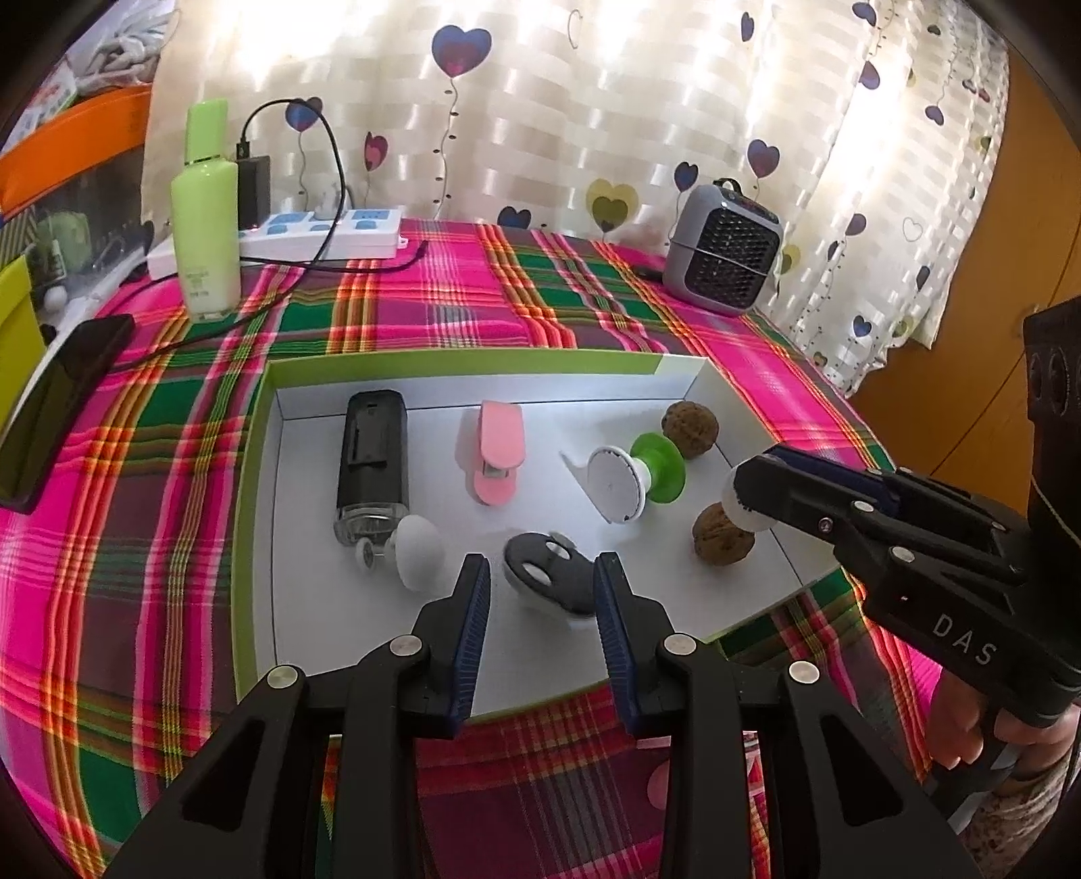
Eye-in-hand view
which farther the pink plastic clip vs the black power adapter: The black power adapter.
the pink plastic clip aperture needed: 1.8 cm.
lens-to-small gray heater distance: 34.4 cm.
